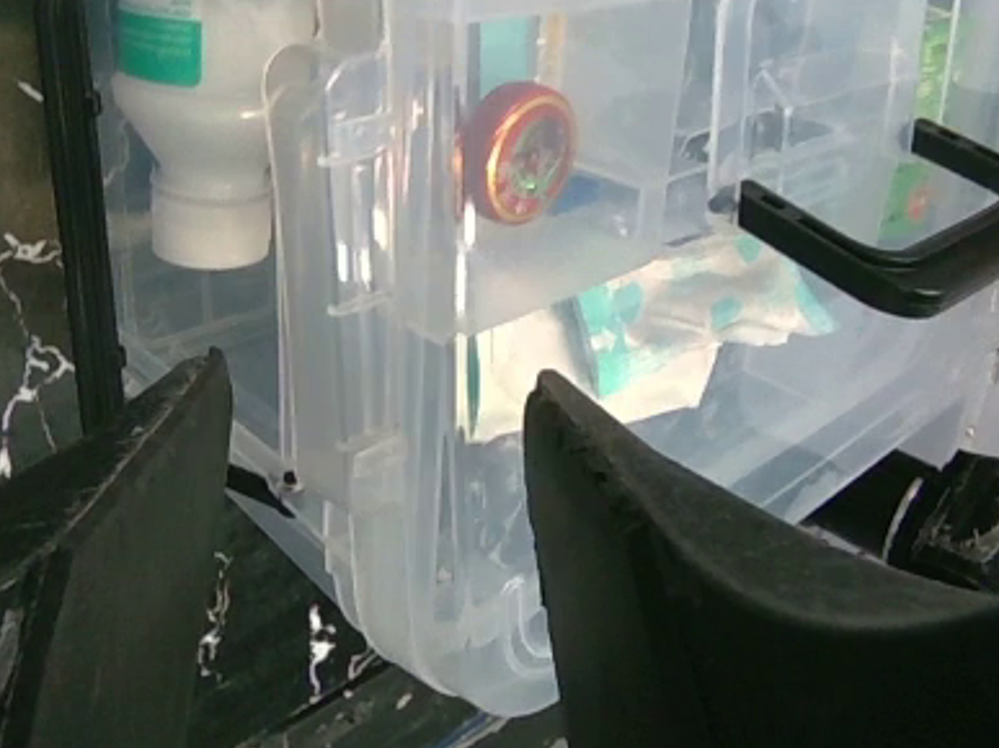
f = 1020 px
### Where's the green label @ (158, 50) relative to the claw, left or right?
Confirmed: left.

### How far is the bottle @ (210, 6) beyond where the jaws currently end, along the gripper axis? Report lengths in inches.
3.6 in in the pointing direction.

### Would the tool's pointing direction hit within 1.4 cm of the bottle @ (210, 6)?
No.

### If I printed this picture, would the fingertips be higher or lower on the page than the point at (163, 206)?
In the picture, the fingertips appear lower than the point at (163, 206).

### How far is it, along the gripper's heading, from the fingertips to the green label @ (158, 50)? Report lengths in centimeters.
Close to 8.8 cm.

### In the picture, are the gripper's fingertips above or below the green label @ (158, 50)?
The gripper's fingertips appear below the green label @ (158, 50) in the picture.

